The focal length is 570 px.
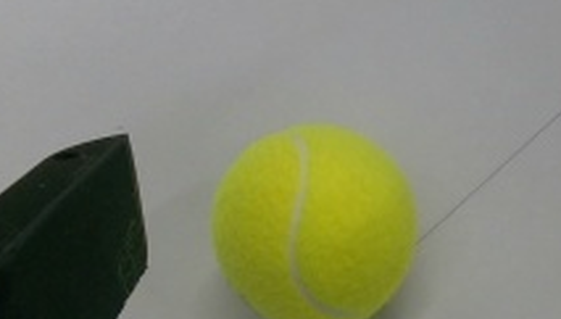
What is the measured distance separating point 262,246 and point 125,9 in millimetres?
174

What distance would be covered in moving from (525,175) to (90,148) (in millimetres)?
194

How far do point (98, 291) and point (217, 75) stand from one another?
0.190m

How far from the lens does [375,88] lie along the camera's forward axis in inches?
10.24

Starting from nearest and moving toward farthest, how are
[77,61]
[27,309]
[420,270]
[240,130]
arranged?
[27,309]
[420,270]
[240,130]
[77,61]

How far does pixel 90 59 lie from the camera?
0.275 metres

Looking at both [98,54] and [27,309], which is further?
[98,54]

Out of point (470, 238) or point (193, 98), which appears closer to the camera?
point (470, 238)

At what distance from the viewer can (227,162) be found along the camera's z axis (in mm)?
242

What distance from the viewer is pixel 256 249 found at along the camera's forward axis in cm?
16.3

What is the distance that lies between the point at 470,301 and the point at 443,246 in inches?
0.95

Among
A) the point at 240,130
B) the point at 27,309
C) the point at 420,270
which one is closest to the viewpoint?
the point at 27,309

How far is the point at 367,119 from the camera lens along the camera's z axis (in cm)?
25.1

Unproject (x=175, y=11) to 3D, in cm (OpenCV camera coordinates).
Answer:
(-4.9, -7.0, 28.9)

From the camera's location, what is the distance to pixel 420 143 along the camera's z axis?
244 mm

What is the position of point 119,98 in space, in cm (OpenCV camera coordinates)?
(-6.8, -2.5, 26.2)

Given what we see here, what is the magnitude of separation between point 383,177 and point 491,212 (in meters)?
0.079

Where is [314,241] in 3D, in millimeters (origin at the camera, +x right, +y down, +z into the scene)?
(10, 23, 158)

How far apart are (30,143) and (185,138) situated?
0.207ft

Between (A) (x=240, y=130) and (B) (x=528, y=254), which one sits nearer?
(B) (x=528, y=254)

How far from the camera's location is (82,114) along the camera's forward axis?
258 mm

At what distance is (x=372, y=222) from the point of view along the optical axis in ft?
0.532

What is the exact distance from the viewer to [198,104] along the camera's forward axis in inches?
10.18
